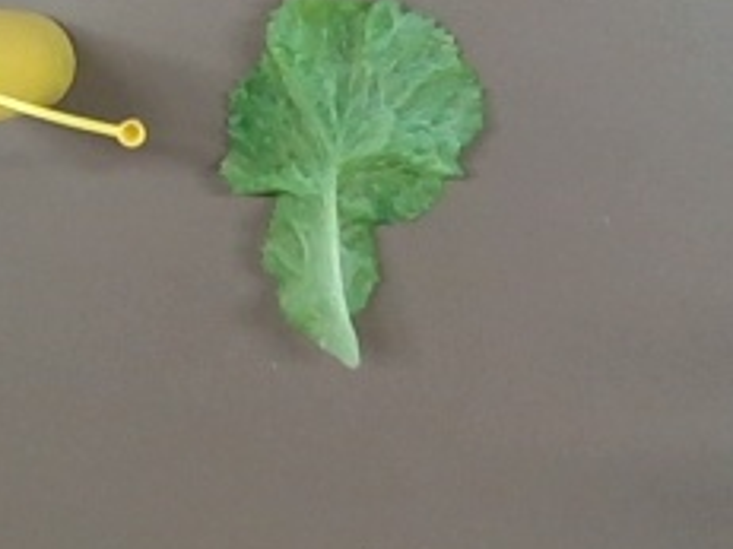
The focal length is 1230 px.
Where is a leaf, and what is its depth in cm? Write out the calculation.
Location: (363, 103)
Opposite edges: (275, 277), (409, 11)
Apparent size = √((409 - 275)² + (277 - 11)²) = 298 px
Actual size ≈ 14.0 cm
Depth = focal length × actual size / apparent size = 1230 × 14.0 / 298 = 57.8 cm
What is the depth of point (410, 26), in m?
0.57
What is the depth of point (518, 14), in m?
0.58
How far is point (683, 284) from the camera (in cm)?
60.1
